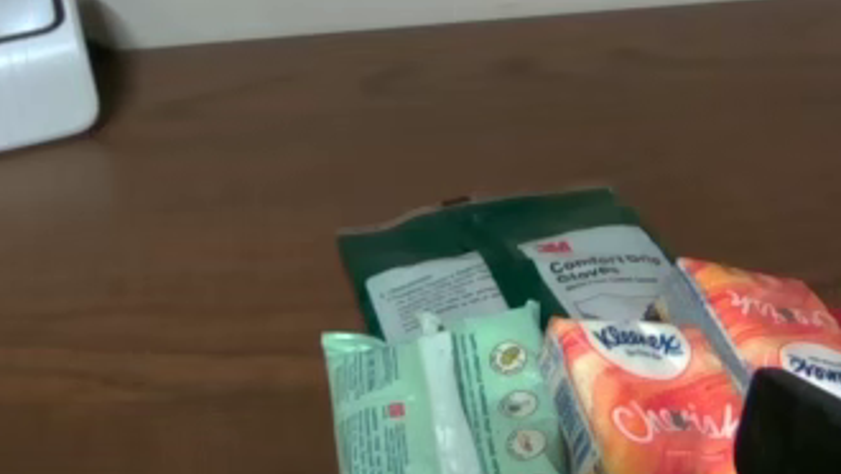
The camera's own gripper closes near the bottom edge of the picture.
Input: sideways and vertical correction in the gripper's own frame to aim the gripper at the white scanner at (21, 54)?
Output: 16.9 centimetres left / 7.8 centimetres down
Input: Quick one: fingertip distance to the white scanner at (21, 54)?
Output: 43.3 centimetres
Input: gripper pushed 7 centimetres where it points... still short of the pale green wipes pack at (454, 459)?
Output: Yes
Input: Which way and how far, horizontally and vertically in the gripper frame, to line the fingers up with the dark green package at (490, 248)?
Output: 8.1 centimetres right / 12.2 centimetres down
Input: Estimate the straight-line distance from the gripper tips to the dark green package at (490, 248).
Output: 28.7 centimetres
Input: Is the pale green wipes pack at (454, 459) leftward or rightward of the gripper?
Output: Right
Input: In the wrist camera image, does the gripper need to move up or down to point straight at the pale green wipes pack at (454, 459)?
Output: Down
